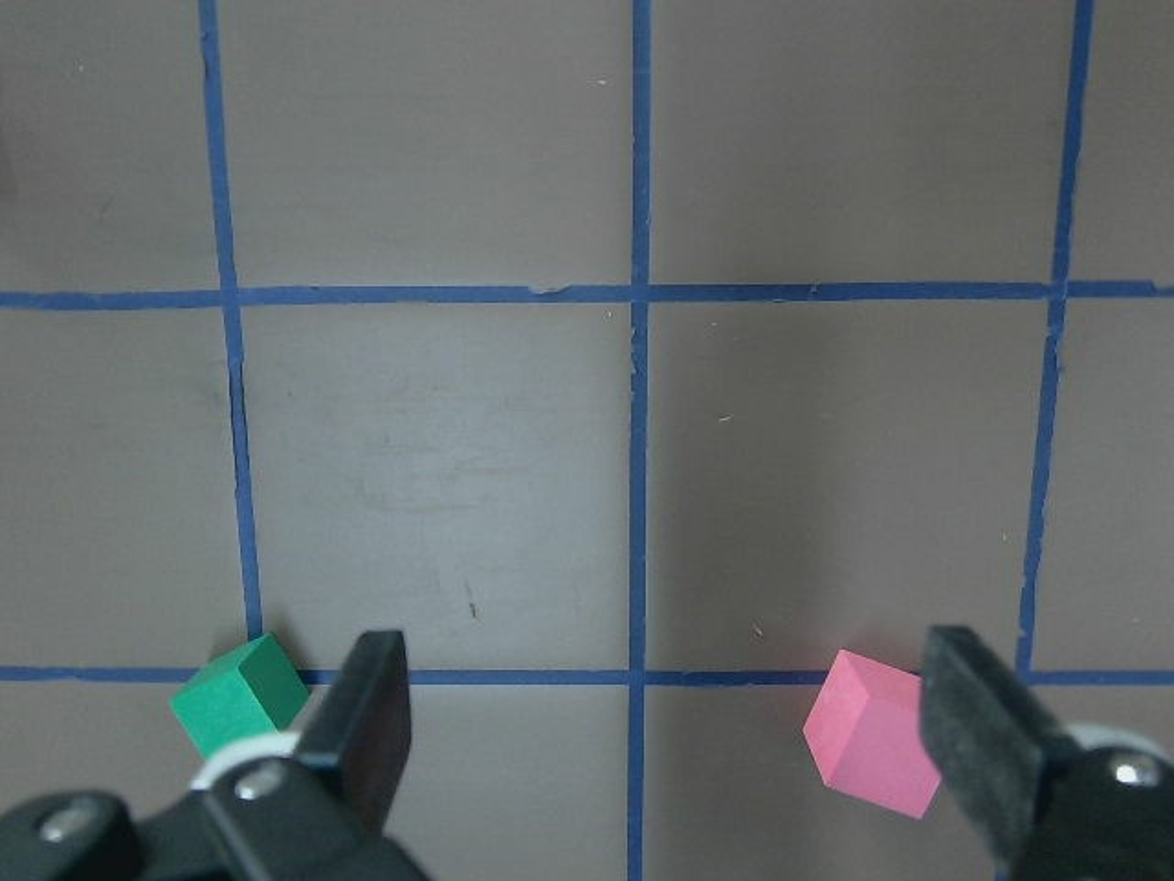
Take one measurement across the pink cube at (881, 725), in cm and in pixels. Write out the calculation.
Real size: about 7.8 cm
Endpoints: (857, 795), (901, 671)
Apparent size = sqrt((901 - 857)^2 + (795 - 671)^2) = 132 px
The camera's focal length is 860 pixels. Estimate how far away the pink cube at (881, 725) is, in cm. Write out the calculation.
Depth = focal length * real size / apparent size = 860 * 7.8 / 132 = 50.8 cm
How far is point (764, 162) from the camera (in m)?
0.480
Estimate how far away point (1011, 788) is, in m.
0.112
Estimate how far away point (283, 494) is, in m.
0.519
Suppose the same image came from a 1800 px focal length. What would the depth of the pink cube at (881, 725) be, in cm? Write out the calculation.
Depth = focal length * real size / apparent size = 1800 * 7.8 / 132 = 106.4 cm
